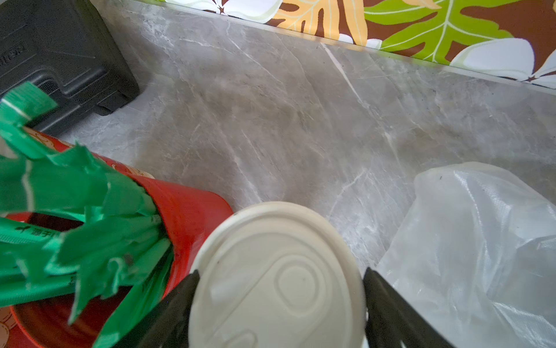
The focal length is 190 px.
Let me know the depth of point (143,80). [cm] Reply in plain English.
Looking through the camera, point (143,80) is about 31.3 cm away.
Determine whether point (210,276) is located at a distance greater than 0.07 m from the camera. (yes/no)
Yes.
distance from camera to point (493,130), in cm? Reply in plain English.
Point (493,130) sits 27.3 cm from the camera.
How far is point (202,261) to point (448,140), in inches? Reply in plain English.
In the real scene, point (202,261) and point (448,140) are separated by 13.5 in, point to point.
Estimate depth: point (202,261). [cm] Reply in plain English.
The distance between the lens and point (202,261) is 9.1 cm.
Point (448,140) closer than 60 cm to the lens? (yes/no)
Yes.
